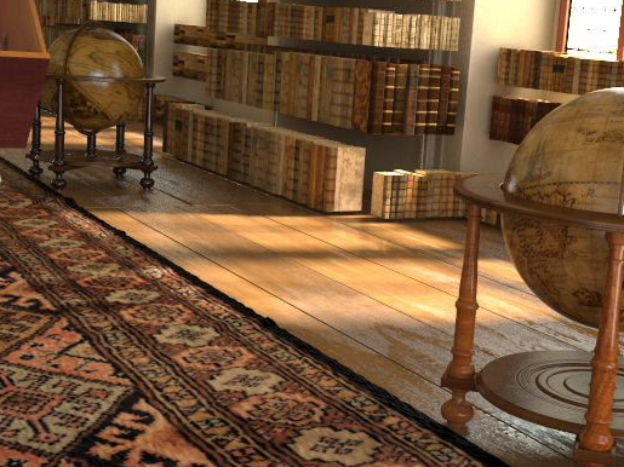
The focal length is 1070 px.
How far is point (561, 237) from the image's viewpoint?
3.63 metres

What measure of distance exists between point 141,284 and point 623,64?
405 centimetres

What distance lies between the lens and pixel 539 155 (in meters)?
3.74

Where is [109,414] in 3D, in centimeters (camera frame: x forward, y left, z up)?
(412, 76, -68)

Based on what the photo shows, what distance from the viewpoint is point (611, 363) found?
11.4 feet

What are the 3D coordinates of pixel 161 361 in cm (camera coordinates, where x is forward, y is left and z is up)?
(480, 66, -56)

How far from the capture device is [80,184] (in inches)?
383

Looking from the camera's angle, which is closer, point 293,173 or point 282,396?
point 282,396

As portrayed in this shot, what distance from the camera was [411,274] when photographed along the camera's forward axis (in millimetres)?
6926

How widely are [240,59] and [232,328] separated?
6204 millimetres

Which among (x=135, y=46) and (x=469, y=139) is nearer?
(x=469, y=139)

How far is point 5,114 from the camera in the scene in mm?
2193

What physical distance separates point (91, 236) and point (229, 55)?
445cm

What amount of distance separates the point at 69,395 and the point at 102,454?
620mm

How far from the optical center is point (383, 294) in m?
6.36

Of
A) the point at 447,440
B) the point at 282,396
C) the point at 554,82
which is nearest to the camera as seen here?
the point at 447,440

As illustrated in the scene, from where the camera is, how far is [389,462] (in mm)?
3785

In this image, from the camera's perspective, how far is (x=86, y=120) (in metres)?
9.52

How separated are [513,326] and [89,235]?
10.1ft

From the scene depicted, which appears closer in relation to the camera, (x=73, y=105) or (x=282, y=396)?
(x=282, y=396)

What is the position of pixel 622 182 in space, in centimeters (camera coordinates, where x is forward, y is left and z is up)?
(347, -102, 17)

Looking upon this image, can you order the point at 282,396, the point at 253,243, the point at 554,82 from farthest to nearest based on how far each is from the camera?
the point at 554,82
the point at 253,243
the point at 282,396

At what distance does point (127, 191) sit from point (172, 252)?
2.52 m
